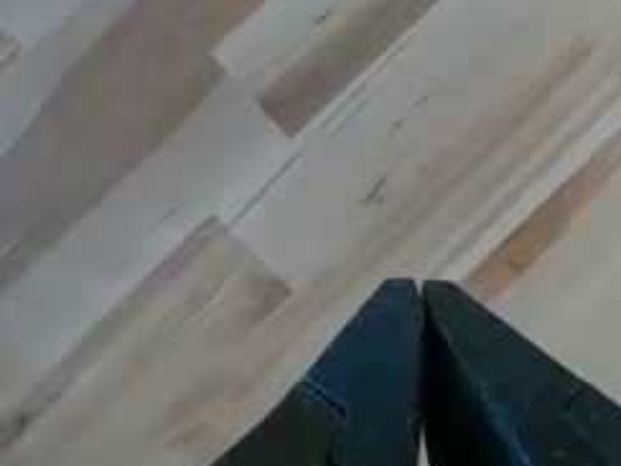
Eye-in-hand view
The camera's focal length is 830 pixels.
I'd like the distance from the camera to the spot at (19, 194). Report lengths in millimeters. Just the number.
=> 309
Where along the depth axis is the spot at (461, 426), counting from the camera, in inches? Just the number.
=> 3.2
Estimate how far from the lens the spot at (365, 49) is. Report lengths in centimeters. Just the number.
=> 31.1
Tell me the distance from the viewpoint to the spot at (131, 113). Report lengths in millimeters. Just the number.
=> 307
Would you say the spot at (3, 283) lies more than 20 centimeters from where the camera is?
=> Yes
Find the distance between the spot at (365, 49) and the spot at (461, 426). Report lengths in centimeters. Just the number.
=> 24.6
